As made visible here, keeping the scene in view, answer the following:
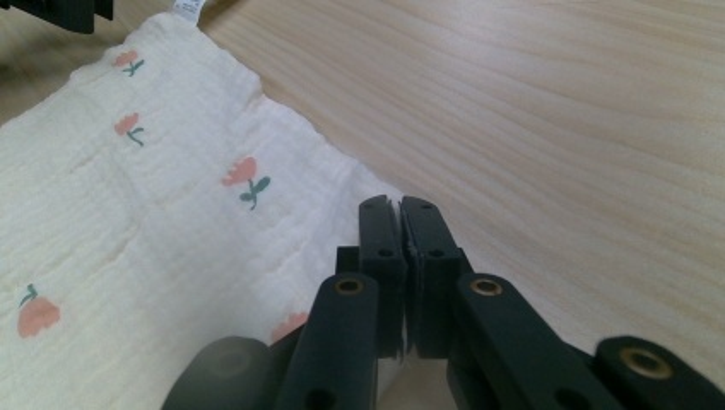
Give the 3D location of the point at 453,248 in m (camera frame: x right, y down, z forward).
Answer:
(0.019, 0.009, 0.077)

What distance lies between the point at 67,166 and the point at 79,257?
6.8 cm

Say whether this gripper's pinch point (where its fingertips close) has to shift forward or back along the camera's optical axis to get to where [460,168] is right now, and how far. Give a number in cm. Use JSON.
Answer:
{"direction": "forward", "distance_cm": 2.6}

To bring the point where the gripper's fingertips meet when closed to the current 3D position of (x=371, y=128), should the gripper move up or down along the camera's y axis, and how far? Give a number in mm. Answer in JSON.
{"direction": "up", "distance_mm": 39}

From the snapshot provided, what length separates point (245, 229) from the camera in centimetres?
12.9

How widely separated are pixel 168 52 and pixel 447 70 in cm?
17.2

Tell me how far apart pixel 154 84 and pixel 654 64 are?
0.241m

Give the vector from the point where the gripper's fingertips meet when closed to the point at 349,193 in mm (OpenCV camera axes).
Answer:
(-13, -10, 16)

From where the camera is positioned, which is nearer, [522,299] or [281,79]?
[522,299]

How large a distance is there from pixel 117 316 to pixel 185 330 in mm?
29

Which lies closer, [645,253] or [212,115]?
[645,253]

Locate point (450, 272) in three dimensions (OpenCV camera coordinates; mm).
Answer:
(18, 14, 74)

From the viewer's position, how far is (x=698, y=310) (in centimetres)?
9.9

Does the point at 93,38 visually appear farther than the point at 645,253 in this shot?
Yes

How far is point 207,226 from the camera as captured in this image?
0.136 m

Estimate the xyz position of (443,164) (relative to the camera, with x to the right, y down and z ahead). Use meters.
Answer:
(0.031, -0.015, 0.141)

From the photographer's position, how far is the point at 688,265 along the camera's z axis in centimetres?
10.5

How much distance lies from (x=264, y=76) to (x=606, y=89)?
15.8 cm

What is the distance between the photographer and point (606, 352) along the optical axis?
5.4cm

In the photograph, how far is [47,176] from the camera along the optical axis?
183 millimetres

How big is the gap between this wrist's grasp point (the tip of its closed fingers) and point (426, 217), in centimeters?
2.3

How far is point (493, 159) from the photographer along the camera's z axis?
13.7 centimetres

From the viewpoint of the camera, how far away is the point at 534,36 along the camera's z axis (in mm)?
167

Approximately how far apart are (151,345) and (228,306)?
24mm

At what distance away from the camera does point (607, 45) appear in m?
0.155

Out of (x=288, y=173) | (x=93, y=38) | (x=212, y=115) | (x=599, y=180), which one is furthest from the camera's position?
(x=93, y=38)

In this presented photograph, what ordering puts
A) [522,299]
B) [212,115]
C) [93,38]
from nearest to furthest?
[522,299], [212,115], [93,38]
